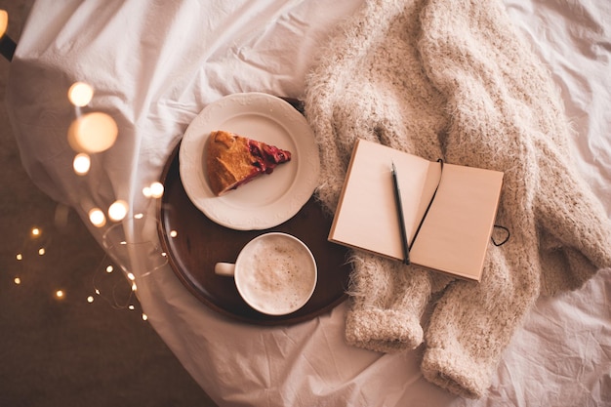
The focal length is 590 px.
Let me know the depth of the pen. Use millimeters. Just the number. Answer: 839
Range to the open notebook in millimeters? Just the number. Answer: 861
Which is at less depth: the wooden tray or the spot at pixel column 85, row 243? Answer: wooden tray
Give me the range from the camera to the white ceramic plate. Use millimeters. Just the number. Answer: 866
